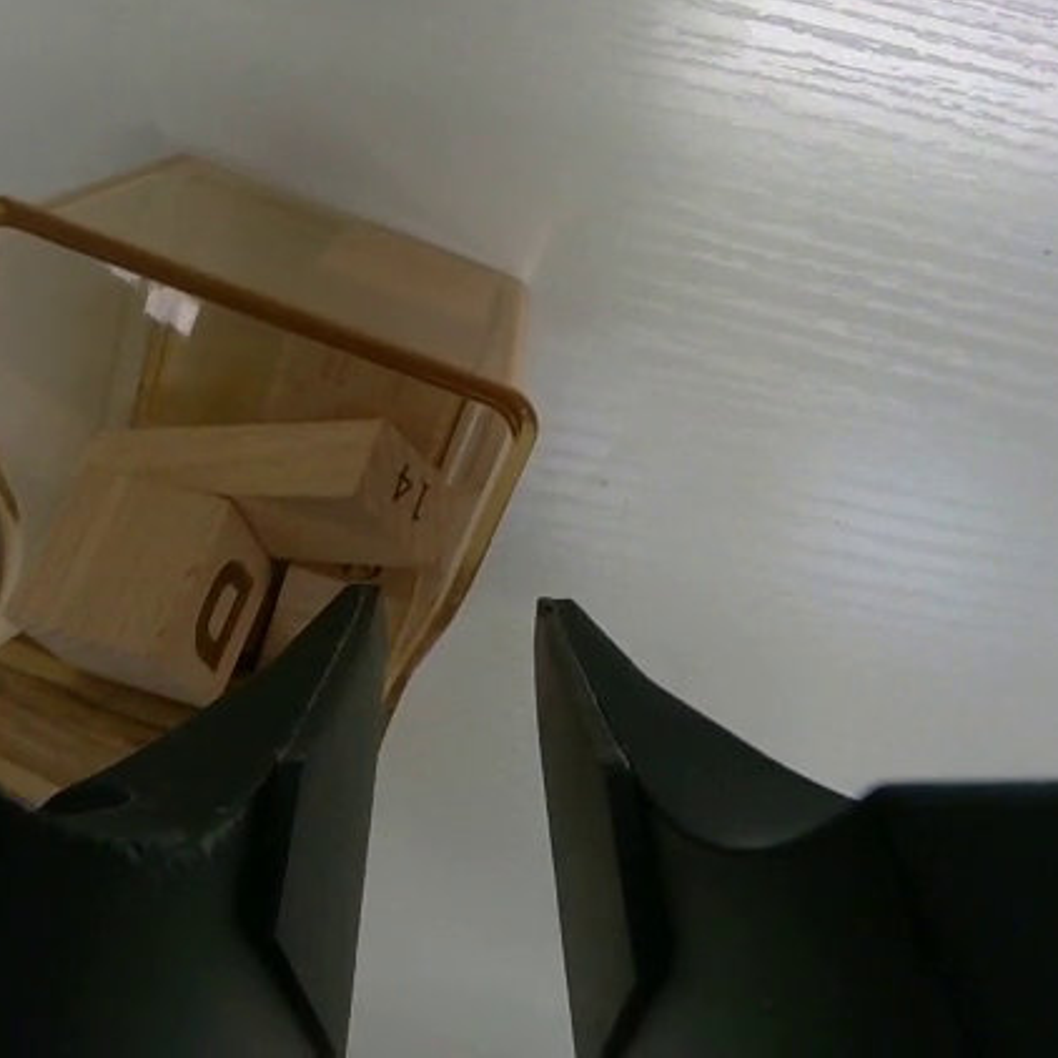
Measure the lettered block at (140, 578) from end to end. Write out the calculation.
Real span ≈ 3.8 cm
Edge pixels: (47, 536), (251, 628)
Span in the image = √((251 − 47)² + (628 − 536)²) = 224 px
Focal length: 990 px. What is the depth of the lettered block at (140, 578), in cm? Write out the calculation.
Distance from the camera = focal length × real span / span in the image = 990 × 3.8 / 224 = 16.8 cm
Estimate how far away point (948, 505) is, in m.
0.199
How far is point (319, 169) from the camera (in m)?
0.181
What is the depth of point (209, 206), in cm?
17.1
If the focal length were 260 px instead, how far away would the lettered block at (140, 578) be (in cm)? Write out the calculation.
Distance from the camera = focal length × real span / span in the image = 260 × 3.8 / 224 = 4.4 cm
